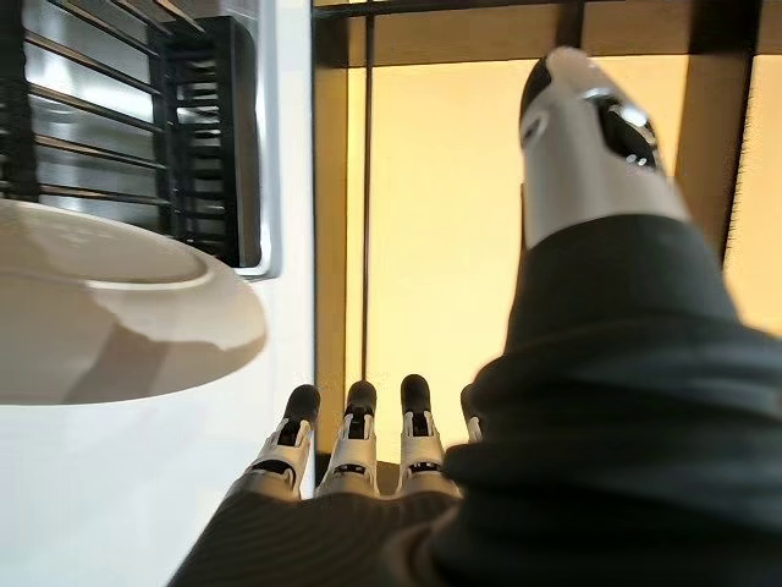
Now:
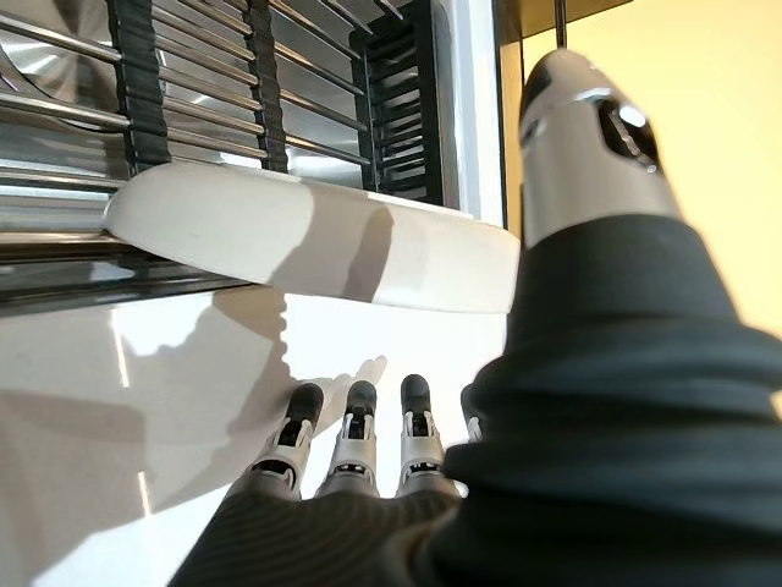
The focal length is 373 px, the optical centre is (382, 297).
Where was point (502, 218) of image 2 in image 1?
[312, 235]
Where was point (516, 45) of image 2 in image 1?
[335, 77]
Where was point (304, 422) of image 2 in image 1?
on the gripper
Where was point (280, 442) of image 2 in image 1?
on the gripper
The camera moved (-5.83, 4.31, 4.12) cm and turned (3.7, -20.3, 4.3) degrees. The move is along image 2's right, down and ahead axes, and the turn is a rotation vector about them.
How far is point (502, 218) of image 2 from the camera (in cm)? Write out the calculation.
Same point in image 1: (312, 235)
Lens distortion: small
With the camera's turn undone = (312, 235) rotated by (-3.7, 20.3, -4.3) degrees = (442, 260)
Parallax in x = 442 - 502 = -60 px
Pixels from centre = 442 - 382 = 60 px
Depth = (focal length × move right - pixels from centre × move ahead) / parallax = (373 × (-5.83) - 60 × 4.12) / (-60) = (-2174.59 - 247.2) / (-60) = -2421.79 / (-60) = 40.4 cm
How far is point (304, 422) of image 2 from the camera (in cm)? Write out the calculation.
Same point in image 1: it moves with the camera, so can't triangulate
Estimated depth ≈ 12.8 cm
